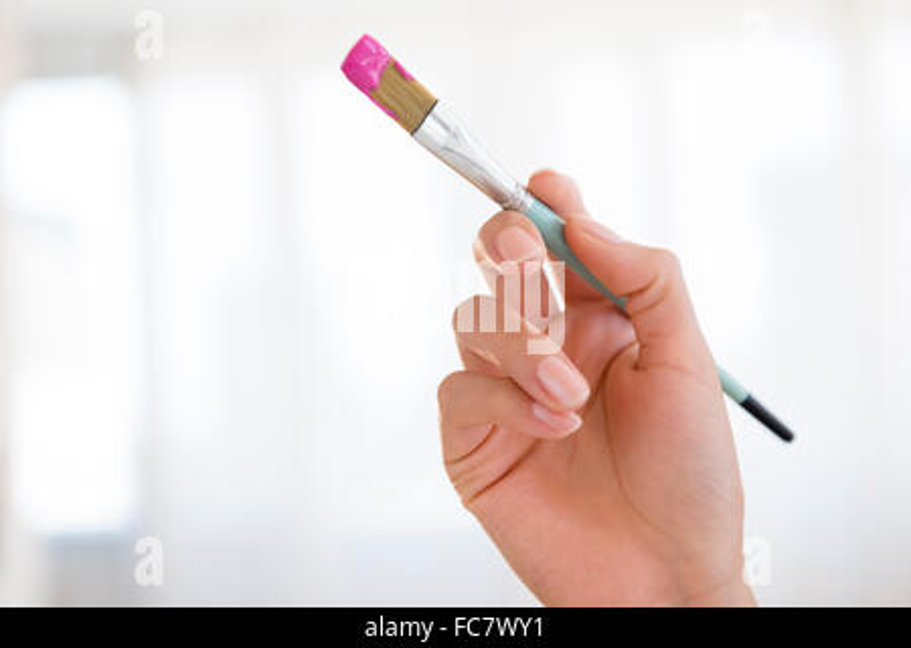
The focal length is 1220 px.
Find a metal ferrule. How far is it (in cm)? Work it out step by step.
Pixel: (470, 158)
Opposite edges: (426, 118), (525, 209)
Span in pixels = √((525 - 426)² + (209 - 118)²) = 134 px
Real span ≈ 4.0 cm
Distance = focal length × real span / span in pixels = 1220 × 4.0 / 134 = 36.4 cm
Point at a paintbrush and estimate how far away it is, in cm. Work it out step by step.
Pixel: (488, 173)
Opposite edges: (351, 51), (788, 440)
Span in pixels = √((788 - 351)² + (440 - 51)²) = 585 px
Real span ≈ 17.1 cm
Distance = focal length × real span / span in pixels = 1220 × 17.1 / 585 = 35.7 cm
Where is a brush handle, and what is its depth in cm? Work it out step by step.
Pixel: (577, 266)
Opposite edges: (523, 207), (790, 440)
Span in pixels = √((790 - 523)² + (440 - 207)²) = 354 px
Real span ≈ 11.6 cm
Distance = focal length × real span / span in pixels = 1220 × 11.6 / 354 = 40.0 cm
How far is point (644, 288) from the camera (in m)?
0.402
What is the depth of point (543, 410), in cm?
37.3
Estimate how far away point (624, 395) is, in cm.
42.1
